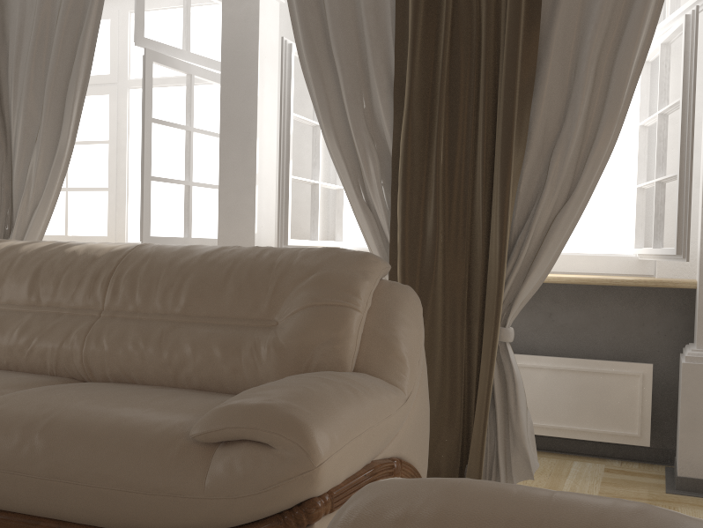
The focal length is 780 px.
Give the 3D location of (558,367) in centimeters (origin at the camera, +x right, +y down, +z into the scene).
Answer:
(91, 45, 340)

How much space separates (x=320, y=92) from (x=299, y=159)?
868 millimetres

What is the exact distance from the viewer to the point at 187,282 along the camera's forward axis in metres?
2.51

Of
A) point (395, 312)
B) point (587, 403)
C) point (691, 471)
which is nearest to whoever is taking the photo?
point (395, 312)

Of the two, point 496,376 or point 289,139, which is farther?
point 289,139

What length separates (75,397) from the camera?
2.10 m

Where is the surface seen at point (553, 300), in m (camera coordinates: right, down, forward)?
(0.91, 0.16, 3.52)

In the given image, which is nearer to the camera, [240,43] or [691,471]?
[691,471]

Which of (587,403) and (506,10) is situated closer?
(506,10)

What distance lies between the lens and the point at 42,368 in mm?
2592

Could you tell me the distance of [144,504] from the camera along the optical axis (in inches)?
70.3

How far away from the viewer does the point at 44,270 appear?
2.74m

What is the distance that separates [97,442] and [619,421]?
89.9 inches

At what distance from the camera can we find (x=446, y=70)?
113 inches

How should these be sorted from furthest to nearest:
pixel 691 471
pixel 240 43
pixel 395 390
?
pixel 240 43, pixel 691 471, pixel 395 390

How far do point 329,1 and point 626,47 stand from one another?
1.15m

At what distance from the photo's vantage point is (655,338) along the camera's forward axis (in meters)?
3.36

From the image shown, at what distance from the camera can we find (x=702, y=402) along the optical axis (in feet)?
9.56

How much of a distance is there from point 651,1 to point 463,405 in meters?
1.57

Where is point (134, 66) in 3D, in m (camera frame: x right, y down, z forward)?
(-1.25, -1.13, 4.52)

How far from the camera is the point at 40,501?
1900mm

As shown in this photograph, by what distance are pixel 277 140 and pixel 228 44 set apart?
549mm

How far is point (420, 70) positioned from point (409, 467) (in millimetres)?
1447
